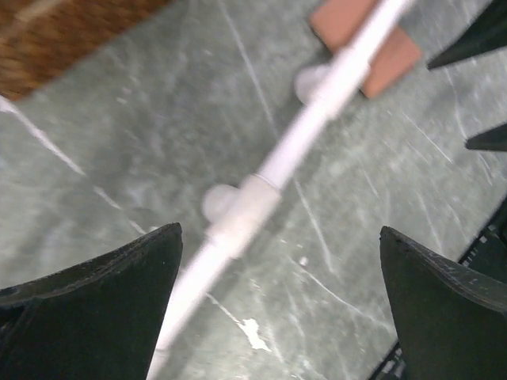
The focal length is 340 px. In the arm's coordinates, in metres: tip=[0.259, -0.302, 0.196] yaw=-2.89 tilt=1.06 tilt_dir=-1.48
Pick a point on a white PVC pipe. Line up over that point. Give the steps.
White PVC pipe: pixel (232, 231)
Going straight down, the gripper lands at: (241, 236)
Error right in the picture: about -0.007 m
Error up in the picture: about 0.004 m
Picture right, in the arm's axes = (cos(yaw), sin(yaw)) = (cos(-2.89), sin(-2.89)) = (-0.969, -0.249)
Picture up, in the arm's axes = (-sin(yaw), cos(yaw)) = (0.249, -0.969)
Move = error right * picture right + error up * picture up = -0.007 * (-0.969, -0.249) + 0.004 * (0.249, -0.969) = (0.008, -0.002) m
New position = tip + move = (0.259, -0.302) + (0.008, -0.002) = (0.267, -0.304) m
Distance to move = sqrt(0.008^2 + (-0.002)^2) = 0.008 m
Lined up to begin with (within 0.02 m)? 0.008 < 0.02, so yes
